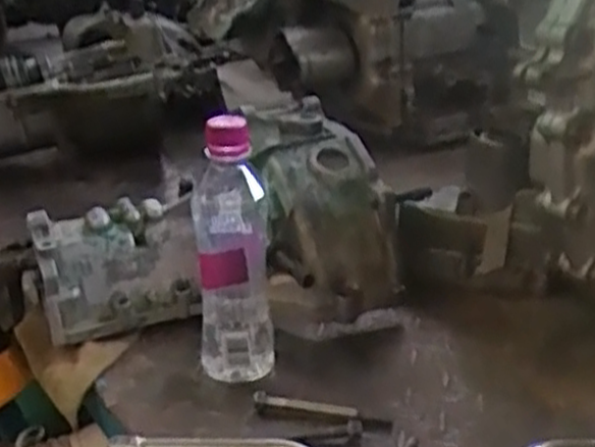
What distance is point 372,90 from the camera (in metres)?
1.075

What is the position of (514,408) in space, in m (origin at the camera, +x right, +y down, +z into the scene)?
(0.159, 0.136, 0.585)

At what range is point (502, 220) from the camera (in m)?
0.743

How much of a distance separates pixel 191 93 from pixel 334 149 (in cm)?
50.4

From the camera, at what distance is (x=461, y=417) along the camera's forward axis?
0.576 meters

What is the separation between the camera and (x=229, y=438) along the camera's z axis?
544 millimetres

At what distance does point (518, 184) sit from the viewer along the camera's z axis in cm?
73.3

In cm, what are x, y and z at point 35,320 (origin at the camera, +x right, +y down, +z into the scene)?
(-21.5, 8.0, 66.7)

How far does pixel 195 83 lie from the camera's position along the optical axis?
1.157 meters

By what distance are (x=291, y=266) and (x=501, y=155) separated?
228 millimetres

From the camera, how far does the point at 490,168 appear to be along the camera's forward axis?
0.739 m

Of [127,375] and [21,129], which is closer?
[127,375]

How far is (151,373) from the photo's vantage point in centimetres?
64.7

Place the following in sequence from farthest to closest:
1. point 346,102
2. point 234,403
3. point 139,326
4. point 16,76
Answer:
point 346,102 > point 16,76 > point 139,326 > point 234,403

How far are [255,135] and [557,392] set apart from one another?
34.3 cm

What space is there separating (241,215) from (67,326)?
0.184 m

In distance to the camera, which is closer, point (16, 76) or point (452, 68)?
point (16, 76)

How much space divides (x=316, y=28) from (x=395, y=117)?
16.2cm

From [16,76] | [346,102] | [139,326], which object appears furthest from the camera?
[346,102]

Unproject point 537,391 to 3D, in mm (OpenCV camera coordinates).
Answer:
(183, 128, 607)

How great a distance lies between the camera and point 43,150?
0.987m

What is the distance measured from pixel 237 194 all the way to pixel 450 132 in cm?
56.1

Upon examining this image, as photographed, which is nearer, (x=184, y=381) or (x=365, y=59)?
(x=184, y=381)
